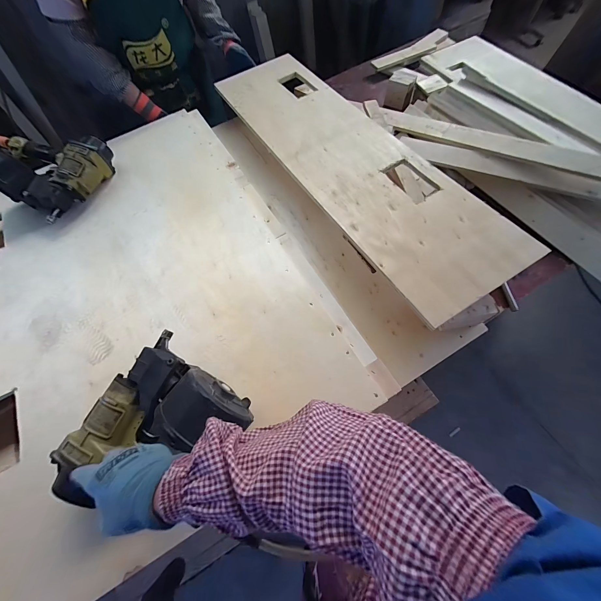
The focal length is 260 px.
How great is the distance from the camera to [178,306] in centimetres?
58.1

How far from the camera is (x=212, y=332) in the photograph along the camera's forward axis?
0.549 meters

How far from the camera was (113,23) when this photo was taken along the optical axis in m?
0.791

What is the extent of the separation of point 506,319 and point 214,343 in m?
1.515

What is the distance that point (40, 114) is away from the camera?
1.522 meters

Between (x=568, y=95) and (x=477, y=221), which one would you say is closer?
(x=477, y=221)

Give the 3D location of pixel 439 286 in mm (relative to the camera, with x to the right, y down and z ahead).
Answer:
(287, -29, 536)

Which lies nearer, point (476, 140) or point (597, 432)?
point (476, 140)

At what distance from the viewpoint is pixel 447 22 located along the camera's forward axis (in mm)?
1800

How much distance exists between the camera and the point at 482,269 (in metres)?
0.533

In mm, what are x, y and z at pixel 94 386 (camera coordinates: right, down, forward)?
(-415, 173, 523)

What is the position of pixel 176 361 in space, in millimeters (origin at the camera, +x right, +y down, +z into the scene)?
(-207, 102, 436)

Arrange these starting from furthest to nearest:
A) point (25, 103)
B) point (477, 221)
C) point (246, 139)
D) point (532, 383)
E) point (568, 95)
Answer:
point (25, 103) → point (532, 383) → point (568, 95) → point (246, 139) → point (477, 221)

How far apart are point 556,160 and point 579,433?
1.159 metres

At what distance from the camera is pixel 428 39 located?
117.9 centimetres

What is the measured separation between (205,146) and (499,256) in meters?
0.850

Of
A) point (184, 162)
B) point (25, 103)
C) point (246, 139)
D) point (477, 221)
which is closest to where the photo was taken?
point (477, 221)

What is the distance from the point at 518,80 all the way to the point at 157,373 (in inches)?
66.59

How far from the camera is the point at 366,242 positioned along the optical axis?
23.45 inches

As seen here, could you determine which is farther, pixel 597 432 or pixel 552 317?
pixel 552 317

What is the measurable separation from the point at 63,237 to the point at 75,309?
0.796 ft

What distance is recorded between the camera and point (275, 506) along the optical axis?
20.9 centimetres

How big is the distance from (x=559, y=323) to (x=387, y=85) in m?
1.432
